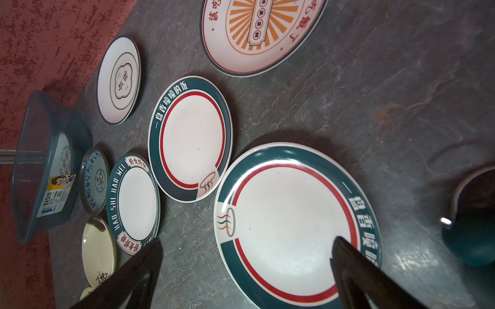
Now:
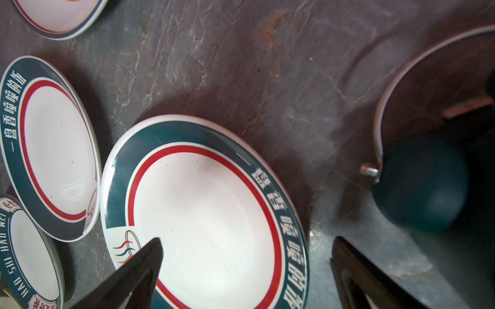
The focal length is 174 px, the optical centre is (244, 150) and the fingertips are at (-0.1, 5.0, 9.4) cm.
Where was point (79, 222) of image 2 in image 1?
[190, 190]
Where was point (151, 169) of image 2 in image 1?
[265, 172]
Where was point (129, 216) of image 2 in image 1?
[234, 198]
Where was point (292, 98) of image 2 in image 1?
[389, 159]
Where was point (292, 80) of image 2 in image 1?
[392, 148]
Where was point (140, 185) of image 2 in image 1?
[252, 179]
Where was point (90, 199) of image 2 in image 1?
[204, 177]
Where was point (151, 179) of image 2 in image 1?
[262, 178]
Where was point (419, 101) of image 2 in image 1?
[485, 189]
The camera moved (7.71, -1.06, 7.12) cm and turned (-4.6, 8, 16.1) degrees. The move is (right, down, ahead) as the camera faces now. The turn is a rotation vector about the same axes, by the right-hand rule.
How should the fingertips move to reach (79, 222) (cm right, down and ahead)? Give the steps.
Same point in image 1: (190, 190)
Lens distortion: small
With the camera's turn undone = (190, 190) rotated by (4.6, -8, -16.1) degrees = (176, 194)
Shift in x = 176 - 79 = 97 px
Pixels from centre = 176 - 244 = -68 px
Depth = (focal length * move right - pixels from centre * move ahead) / shift = (174 * 7.71 - (-68) * 7.12) / 97 = (1341.54 - (-484.16)) / 97 = 1825.7 / 97 = 18.8 cm
Right of the camera: about -17.9 cm
Down from the camera: about 7.4 cm
Offset = (right, down, depth) - fingertips = (-17.9, 7.4, 18.8) - (-0.1, 5.0, 9.4) = (-17.8, 2.4, 9.4) cm
Between the fingers? no
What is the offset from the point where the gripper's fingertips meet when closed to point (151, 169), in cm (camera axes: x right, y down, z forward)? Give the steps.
Same point in image 1: (265, 172)
Lens distortion: small
With the camera's turn undone = (265, 172) rotated by (4.6, -8, -16.1) degrees = (244, 155)
Shift in x = 244 - 151 = 93 px
Pixels from centre = 244 - 244 = 0 px
Depth = (focal length * move right - pixels from centre * move ahead) / shift = (174 * 7.71 - 0 * 7.12) / 93 = (1341.54 - 0) / 93 = 1341.54 / 93 = 14.4 cm
Right of the camera = (x - centre x) * depth / focal length = (151 - 244) * 14.4 / 174 = -7.7 cm
Down from the camera = (y - centre y) * depth / focal length = (169 - 150) * 14.4 / 174 = 1.6 cm
Offset = (right, down, depth) - fingertips = (-7.7, 1.6, 14.4) - (-0.1, 5.0, 9.4) = (-7.6, -3.4, 5.0) cm
Between the fingers? no
